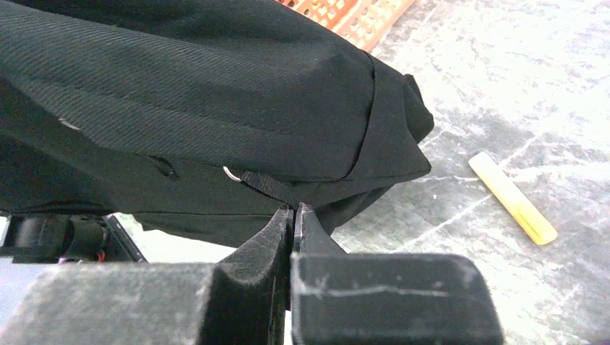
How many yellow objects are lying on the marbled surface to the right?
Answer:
Just one.
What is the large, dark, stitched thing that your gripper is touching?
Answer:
It looks like a black fabric item with stitched seams, such as a bag or a piece of clothing.
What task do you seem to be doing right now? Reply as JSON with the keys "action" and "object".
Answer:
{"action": "gripping and handling", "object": "black fabric item"}
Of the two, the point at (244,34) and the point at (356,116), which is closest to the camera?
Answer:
point at (244,34)
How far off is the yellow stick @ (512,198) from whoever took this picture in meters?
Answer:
0.350
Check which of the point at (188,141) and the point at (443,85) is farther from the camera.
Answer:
point at (443,85)
